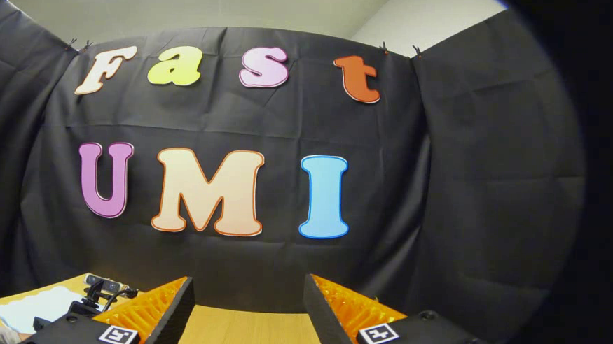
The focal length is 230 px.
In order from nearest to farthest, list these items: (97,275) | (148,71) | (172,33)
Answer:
(97,275)
(148,71)
(172,33)

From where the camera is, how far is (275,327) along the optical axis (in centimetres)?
56.6

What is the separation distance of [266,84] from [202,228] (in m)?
0.639

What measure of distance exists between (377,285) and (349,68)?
3.322 ft

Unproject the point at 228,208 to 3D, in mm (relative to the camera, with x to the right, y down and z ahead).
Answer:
(-239, 128, 656)

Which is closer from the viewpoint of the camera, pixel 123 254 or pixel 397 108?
pixel 123 254

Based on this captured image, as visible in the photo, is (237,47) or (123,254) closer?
(123,254)

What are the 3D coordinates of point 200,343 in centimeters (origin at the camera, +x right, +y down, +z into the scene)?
(-25.6, 55.7, 39.7)

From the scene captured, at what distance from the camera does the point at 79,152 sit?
0.535m

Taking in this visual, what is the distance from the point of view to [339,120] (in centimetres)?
81.2

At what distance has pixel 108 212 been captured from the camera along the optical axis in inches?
21.04

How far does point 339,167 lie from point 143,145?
2.261 feet

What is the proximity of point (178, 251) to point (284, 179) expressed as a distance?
1.460 feet

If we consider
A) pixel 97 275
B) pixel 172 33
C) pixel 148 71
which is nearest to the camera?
pixel 97 275

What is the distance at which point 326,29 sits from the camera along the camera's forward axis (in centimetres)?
213.4

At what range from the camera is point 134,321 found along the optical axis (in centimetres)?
5.8

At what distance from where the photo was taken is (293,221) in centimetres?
69.6

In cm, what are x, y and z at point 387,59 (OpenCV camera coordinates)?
(45.0, -64.3, 95.9)

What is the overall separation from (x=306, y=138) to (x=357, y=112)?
25.2cm

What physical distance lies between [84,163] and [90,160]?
0.038 m

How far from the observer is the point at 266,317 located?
2.035ft

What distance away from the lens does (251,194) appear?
0.684 m
